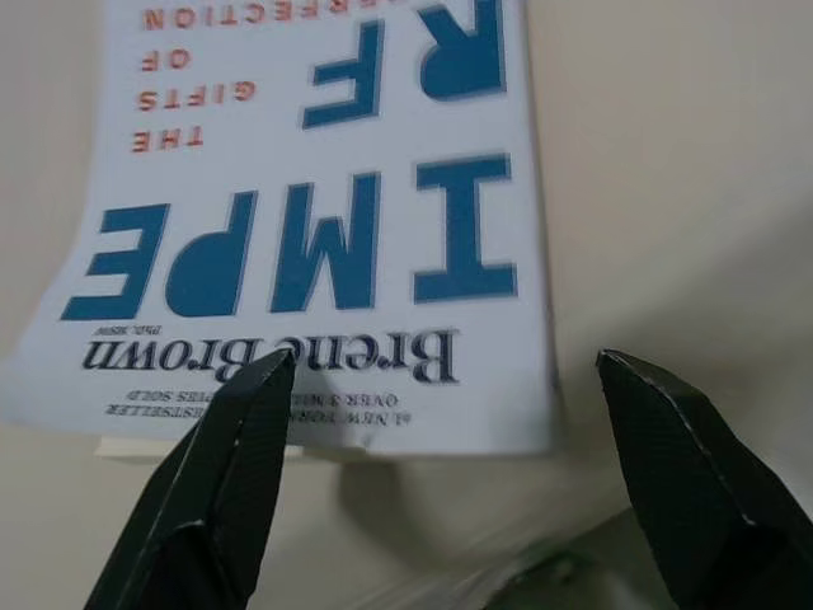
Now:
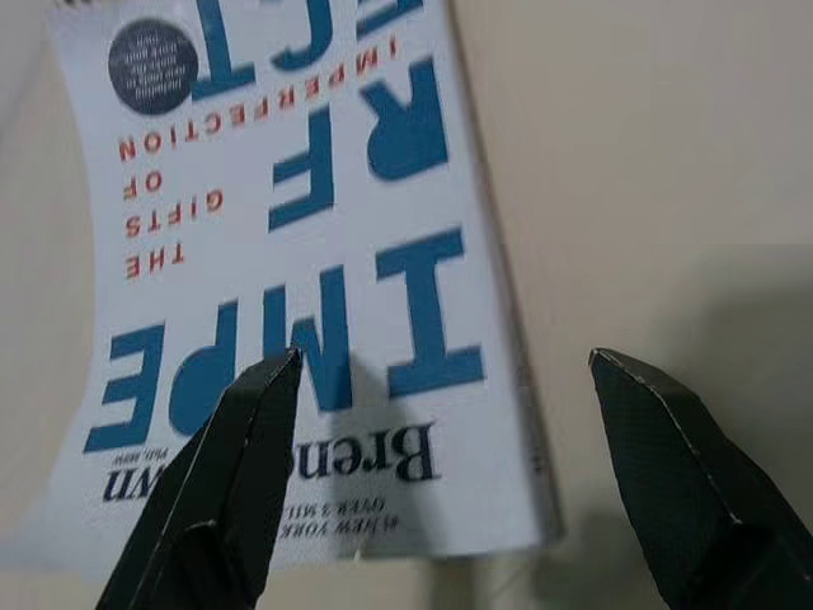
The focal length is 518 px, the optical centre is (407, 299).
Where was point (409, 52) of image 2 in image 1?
out of view
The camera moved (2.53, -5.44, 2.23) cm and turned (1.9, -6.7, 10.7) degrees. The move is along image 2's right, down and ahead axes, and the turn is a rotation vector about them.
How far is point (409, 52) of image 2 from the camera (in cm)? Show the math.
Same point in image 1: out of view, so can't triangulate
Depth by eye ≈ 14.9 cm
